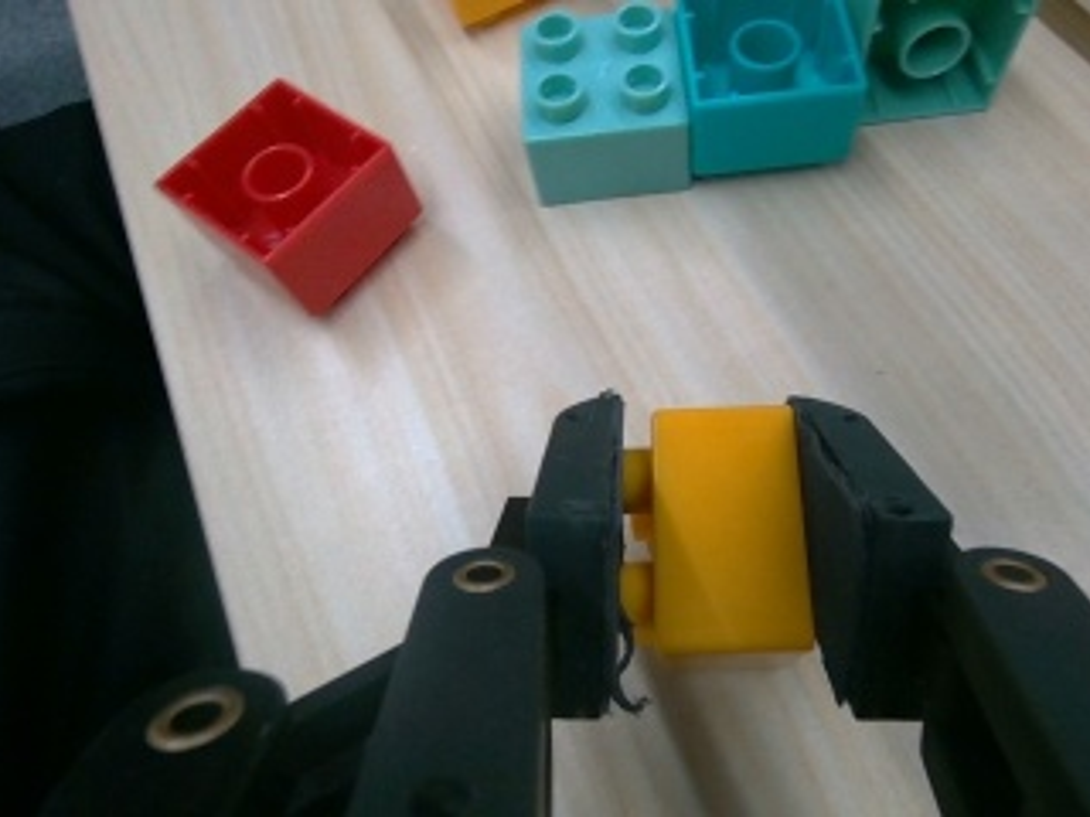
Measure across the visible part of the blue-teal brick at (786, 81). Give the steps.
Actual size ~ 3.2 cm
Opposite edges: (691, 89), (864, 76)
Apparent size = sqrt((864 - 691)**2 + (89 - 76)**2) = 173 px
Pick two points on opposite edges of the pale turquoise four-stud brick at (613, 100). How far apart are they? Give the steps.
Actual size ~ 3.0 cm
Opposite edges: (522, 111), (682, 93)
Apparent size = sqrt((682 - 522)**2 + (111 - 93)**2) = 161 px
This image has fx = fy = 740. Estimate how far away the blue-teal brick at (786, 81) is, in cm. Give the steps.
Distance from the camera = focal length * actual size / apparent size = 740 * 3.2 / 173 = 13.7 cm
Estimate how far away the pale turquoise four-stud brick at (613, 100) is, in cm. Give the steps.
Distance from the camera = focal length * actual size / apparent size = 740 * 3.0 / 161 = 13.8 cm
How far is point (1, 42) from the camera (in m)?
1.078
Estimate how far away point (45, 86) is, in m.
1.039
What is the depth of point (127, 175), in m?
0.164
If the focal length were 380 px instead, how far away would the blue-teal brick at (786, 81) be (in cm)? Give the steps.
Distance from the camera = focal length * actual size / apparent size = 380 * 3.2 / 173 = 7.0 cm
